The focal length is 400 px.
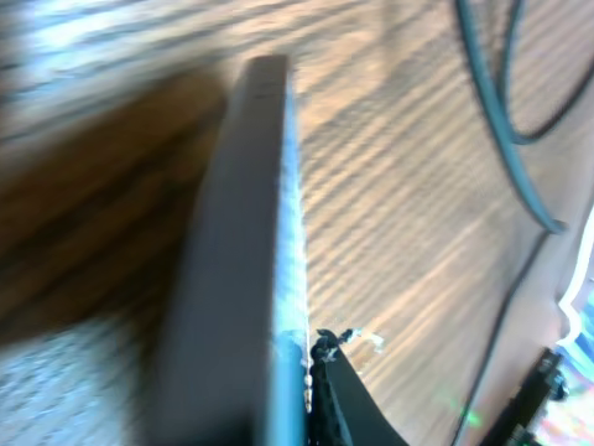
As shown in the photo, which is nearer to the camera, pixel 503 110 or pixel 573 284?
pixel 503 110

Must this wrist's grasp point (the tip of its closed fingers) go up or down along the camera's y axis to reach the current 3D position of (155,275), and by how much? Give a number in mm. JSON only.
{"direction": "up", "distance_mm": 21}

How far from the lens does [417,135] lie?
150 millimetres

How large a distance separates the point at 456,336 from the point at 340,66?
0.21m

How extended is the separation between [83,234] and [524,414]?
1.837ft

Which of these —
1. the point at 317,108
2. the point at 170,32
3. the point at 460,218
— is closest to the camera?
the point at 170,32

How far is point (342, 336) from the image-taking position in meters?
0.17

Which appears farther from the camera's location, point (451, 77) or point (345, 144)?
point (451, 77)

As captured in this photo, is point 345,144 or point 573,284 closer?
point 345,144

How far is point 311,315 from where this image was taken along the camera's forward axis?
0.14m

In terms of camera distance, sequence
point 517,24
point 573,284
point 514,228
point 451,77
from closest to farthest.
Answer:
point 451,77, point 517,24, point 514,228, point 573,284

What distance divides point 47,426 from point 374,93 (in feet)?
0.41

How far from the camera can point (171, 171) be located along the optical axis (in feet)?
0.29

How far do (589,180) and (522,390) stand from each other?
11.15 inches

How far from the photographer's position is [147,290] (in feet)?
0.31

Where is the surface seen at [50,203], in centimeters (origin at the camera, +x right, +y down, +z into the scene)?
(-4.6, -0.4, 7.2)

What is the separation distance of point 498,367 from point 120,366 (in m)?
0.39

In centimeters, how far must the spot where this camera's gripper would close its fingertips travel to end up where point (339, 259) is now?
5.7

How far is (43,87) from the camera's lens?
0.214 feet

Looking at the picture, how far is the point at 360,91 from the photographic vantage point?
0.12 meters

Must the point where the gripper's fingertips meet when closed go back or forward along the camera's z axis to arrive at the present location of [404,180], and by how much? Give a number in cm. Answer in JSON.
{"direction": "forward", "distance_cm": 6.0}

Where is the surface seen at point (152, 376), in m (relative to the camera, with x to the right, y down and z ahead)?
(-0.038, 0.040, 0.103)

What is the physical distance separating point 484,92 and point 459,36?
3.7cm

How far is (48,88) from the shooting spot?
6.6cm

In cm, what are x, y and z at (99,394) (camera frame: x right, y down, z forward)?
(-4.8, 4.1, 9.4)

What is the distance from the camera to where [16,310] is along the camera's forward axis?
0.243ft

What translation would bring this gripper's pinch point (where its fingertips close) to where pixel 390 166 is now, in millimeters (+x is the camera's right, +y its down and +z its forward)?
(40, -54, 50)
